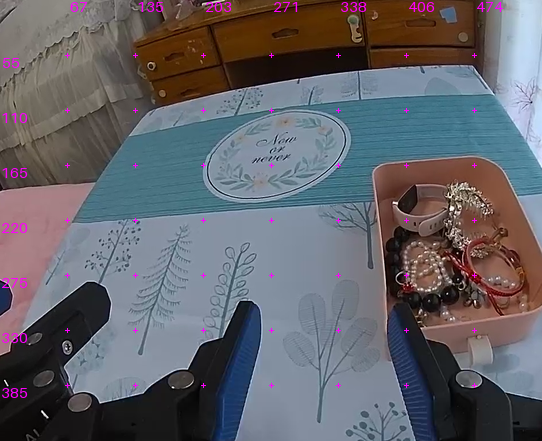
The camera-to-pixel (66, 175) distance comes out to 1636 millimeters.
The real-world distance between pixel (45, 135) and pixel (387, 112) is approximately 1664 millimeters.
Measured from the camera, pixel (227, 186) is 444 millimeters away.
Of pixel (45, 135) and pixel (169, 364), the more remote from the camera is pixel (45, 135).
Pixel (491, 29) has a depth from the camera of 645 millimeters.
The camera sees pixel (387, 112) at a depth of 466 millimeters.
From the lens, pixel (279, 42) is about 1028 millimeters away.
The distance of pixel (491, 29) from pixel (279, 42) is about 643 millimeters.
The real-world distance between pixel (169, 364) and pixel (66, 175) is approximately 1721 millimeters.
